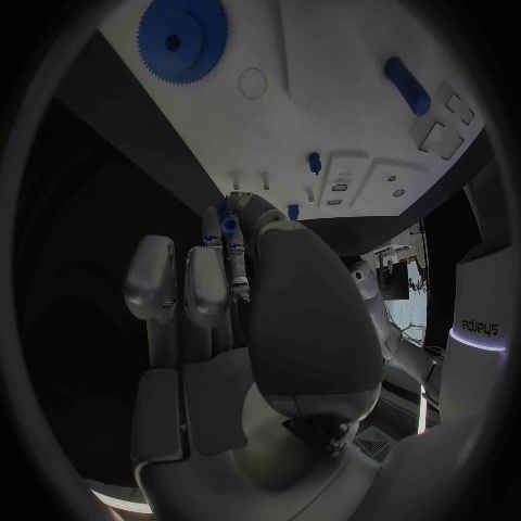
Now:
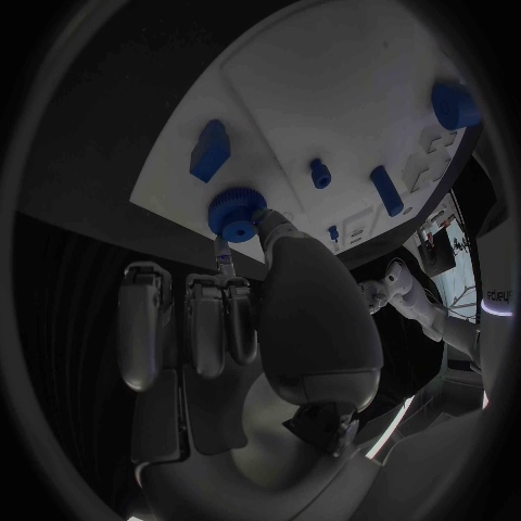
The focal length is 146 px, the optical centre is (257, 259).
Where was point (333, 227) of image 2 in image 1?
[316, 154]
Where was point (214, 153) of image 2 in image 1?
moved
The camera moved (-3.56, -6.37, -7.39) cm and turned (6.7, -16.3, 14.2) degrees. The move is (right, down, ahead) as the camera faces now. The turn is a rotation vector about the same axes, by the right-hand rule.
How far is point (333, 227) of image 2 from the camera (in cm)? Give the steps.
Match in image 1: (316, 154)
Lens distortion: too large to triangulate
Depth by eye ≈ 21.4 cm
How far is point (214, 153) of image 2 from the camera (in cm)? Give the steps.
Match in image 1: it moved, so can't triangulate
Depth by eye ≈ 6.3 cm
